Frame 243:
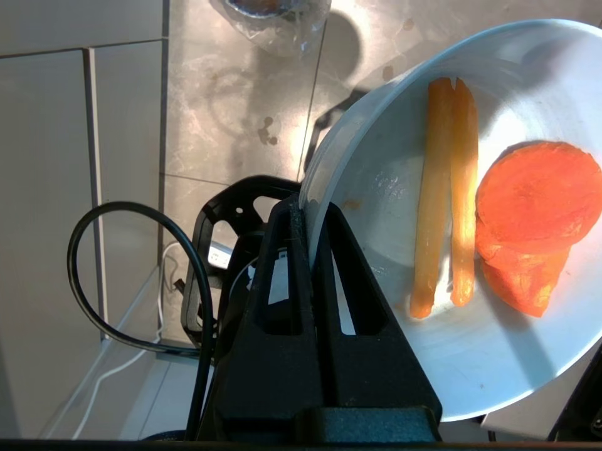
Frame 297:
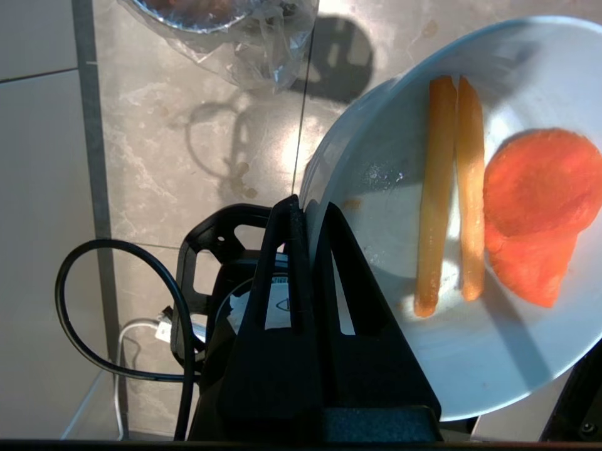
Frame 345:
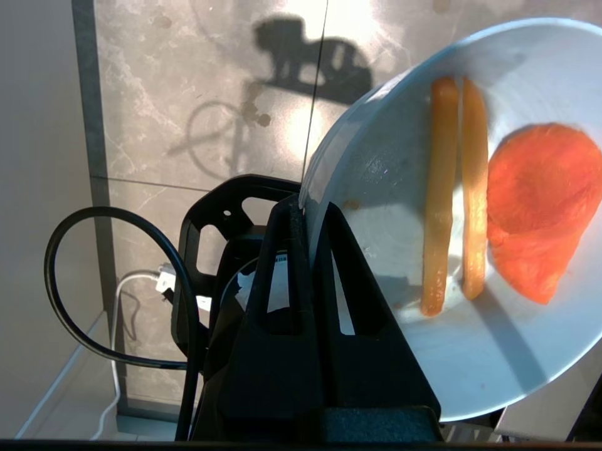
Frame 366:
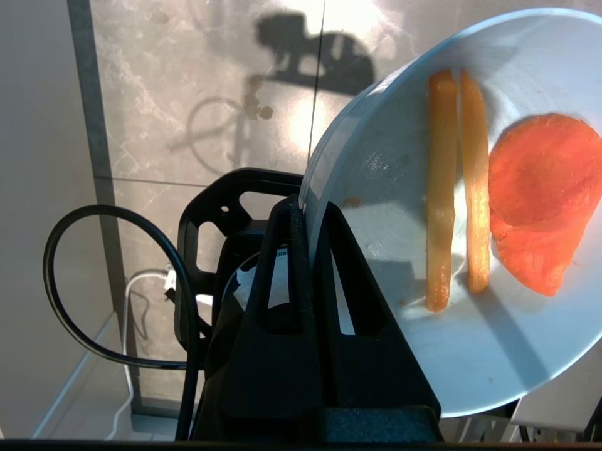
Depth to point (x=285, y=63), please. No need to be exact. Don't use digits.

sixty-six centimetres

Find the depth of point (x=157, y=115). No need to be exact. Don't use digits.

seventy centimetres

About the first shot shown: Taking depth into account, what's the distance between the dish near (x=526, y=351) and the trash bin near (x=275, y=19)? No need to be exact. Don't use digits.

sixty-six centimetres

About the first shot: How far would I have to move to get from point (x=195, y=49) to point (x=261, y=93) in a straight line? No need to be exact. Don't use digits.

nineteen centimetres

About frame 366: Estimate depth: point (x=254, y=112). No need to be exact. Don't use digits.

seventy centimetres

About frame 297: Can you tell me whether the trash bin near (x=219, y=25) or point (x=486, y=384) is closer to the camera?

point (x=486, y=384)

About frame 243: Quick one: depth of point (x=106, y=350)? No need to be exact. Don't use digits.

eighty-six centimetres

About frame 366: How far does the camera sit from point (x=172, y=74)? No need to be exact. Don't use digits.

sixty-seven centimetres

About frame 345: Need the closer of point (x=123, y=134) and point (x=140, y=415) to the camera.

point (x=123, y=134)

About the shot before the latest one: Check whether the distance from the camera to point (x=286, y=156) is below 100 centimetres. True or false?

true

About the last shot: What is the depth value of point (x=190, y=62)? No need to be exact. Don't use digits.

sixty-six centimetres

